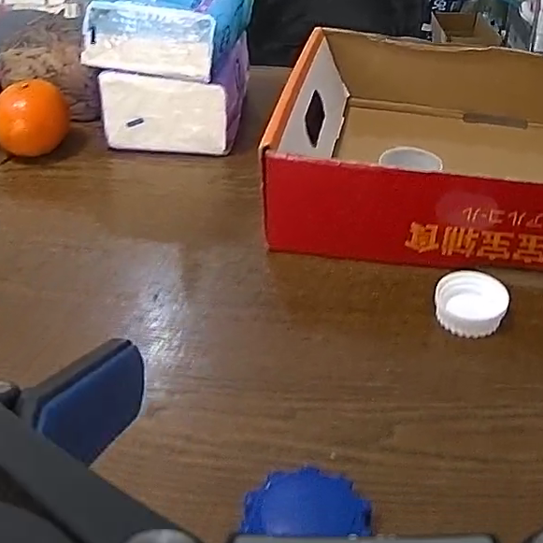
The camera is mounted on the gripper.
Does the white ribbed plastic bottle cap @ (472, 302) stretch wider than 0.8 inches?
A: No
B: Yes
B
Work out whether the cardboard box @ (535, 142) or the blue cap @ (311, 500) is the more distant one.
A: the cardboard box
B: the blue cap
A
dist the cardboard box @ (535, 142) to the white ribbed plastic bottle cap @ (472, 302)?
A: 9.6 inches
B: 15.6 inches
A
